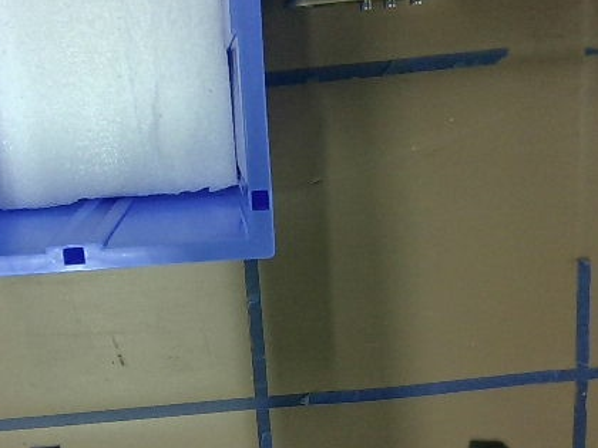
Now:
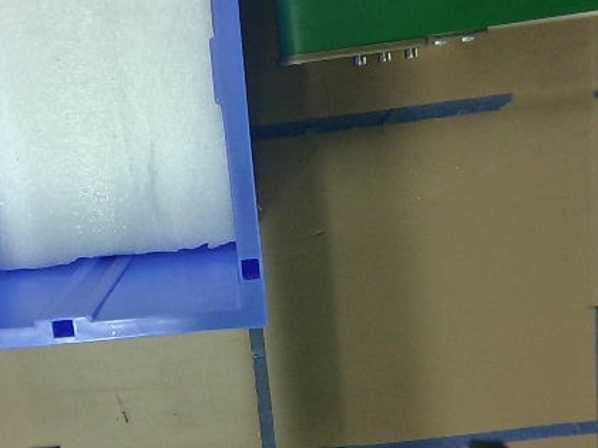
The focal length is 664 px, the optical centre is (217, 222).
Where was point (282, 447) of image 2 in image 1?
[274, 391]
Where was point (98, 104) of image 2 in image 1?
[105, 43]
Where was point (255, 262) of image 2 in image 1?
[265, 194]
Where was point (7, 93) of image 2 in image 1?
[13, 29]
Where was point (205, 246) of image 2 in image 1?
[206, 190]
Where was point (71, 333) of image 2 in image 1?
[82, 260]
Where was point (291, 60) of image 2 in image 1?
[299, 2]
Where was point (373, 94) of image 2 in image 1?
[374, 44]
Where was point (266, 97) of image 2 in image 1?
[269, 44]
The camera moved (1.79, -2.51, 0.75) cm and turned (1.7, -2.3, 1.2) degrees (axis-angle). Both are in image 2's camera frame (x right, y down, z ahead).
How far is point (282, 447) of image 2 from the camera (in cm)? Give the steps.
Same point in image 1: (274, 391)
Lens distortion: small
Without the rotation = (274, 391) rotated by (-1.7, 2.3, -1.2) degrees = (305, 411)
Parallax in y = 411 - 447 = -36 px
Pixels from centre = 411 - 222 = 189 px
Depth = (focal length * move down - pixels from centre * move ahead) / parallax = (664 * (-2.51) - 189 * 0.75) / (-36) = (-1666.64 - 141.75) / (-36) = -1808.39 / (-36) = 50.2 cm
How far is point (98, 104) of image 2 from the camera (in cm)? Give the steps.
Same point in image 1: (105, 43)
Lens distortion: small
Without the rotation = (105, 43) rotated by (-1.7, 2.3, -1.2) degrees = (130, 67)
Parallax in y = 67 - 104 = -37 px
Pixels from centre = 67 - 222 = -155 px
Depth = (focal length * move down - pixels from centre * move ahead) / parallax = (664 * (-2.51) - (-155) * 0.75) / (-37) = (-1666.64 - (-116.25)) / (-37) = -1550.39 / (-37) = 41.9 cm
